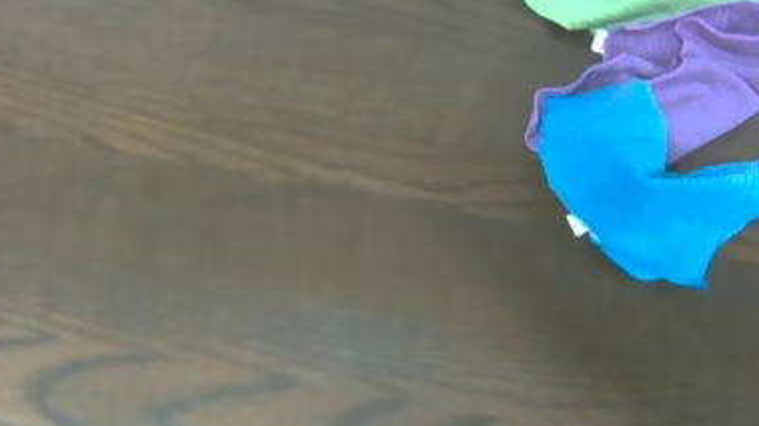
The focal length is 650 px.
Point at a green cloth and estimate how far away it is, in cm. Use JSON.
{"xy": [589, 1], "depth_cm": 67.4}
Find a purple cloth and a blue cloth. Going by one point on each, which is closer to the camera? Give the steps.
Purple cloth: at (705, 55), depth ≈ 60.6 cm
Blue cloth: at (661, 215), depth ≈ 51.3 cm
Comparison: 51.3 < 60.6
Closer to the camera: blue cloth
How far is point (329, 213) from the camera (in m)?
0.575
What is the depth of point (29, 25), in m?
0.642
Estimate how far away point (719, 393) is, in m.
0.528
